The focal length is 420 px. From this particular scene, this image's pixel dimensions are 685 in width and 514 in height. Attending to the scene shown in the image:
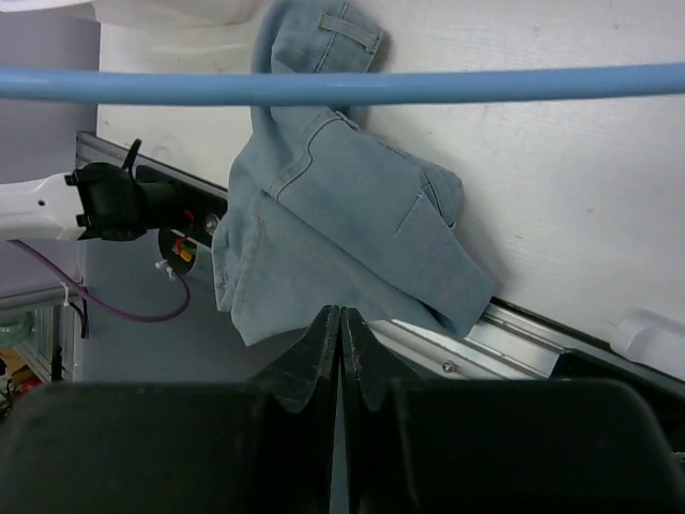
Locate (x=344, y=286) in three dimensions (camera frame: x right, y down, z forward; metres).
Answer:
(0.004, 0.032, 0.442)

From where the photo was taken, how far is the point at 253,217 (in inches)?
17.07

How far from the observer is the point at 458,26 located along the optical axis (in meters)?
0.357

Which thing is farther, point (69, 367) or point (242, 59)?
point (69, 367)

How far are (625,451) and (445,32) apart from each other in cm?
40.0

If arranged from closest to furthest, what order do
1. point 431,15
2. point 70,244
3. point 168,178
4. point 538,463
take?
point 538,463 → point 431,15 → point 168,178 → point 70,244

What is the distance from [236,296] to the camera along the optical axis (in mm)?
467

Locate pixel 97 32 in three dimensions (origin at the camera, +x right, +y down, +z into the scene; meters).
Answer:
(-0.407, -0.374, 0.699)

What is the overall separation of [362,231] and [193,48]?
373 mm

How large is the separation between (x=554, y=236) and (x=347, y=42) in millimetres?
244

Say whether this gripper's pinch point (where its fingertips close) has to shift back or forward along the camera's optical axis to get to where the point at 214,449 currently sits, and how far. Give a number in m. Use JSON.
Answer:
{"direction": "back", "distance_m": 0.115}

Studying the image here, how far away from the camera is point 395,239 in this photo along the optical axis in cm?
33.3

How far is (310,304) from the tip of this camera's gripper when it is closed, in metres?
0.309

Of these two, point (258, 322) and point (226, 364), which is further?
point (226, 364)

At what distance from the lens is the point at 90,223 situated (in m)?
0.471

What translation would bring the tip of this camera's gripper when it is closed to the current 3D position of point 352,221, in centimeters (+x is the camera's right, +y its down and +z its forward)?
(1.4, -4.8, 21.4)

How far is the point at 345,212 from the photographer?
36.5 centimetres

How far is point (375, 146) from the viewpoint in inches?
13.55

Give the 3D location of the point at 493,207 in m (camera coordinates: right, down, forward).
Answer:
(0.132, -0.042, 0.362)

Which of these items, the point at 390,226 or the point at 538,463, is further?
the point at 390,226

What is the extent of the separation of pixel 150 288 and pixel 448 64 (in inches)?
21.89

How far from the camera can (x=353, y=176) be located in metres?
0.339

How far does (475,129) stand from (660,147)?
13.3 centimetres

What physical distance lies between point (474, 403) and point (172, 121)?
63.9 centimetres

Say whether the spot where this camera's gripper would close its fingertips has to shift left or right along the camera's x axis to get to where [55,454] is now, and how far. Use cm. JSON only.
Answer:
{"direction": "left", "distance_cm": 1.8}

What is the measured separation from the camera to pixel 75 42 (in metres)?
0.679

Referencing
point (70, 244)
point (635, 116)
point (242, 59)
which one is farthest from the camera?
point (70, 244)
